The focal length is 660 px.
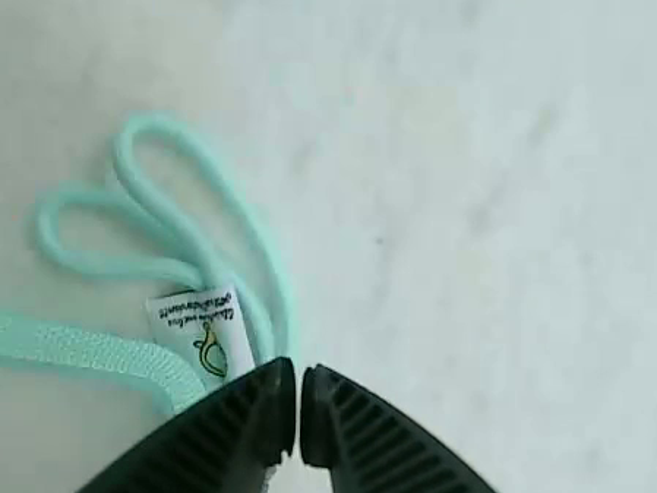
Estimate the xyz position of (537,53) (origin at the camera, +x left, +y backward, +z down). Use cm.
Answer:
(-6.1, -19.4, -5.6)

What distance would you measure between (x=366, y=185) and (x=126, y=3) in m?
0.080

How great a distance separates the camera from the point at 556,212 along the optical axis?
20.2cm

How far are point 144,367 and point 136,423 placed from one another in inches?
0.69

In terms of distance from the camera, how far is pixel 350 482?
97 millimetres

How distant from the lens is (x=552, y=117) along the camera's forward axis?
0.198 metres

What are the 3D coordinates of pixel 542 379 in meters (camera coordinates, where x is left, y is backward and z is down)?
(-0.068, -0.208, 0.042)

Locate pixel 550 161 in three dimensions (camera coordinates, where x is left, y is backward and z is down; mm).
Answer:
(-67, -200, -25)

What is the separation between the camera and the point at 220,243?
18.7 centimetres

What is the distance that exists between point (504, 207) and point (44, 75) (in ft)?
0.438

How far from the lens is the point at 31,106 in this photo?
176 millimetres

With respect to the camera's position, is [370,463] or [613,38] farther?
[613,38]

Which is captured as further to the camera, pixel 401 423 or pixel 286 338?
pixel 286 338

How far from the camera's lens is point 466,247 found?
199 mm

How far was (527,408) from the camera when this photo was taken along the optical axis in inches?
8.17

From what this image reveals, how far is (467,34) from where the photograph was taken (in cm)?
19.1

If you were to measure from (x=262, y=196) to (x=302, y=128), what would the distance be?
0.022 m

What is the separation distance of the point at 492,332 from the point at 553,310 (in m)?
0.021

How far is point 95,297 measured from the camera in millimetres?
182

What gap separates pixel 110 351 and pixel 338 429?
0.092 m

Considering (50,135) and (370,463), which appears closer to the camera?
(370,463)
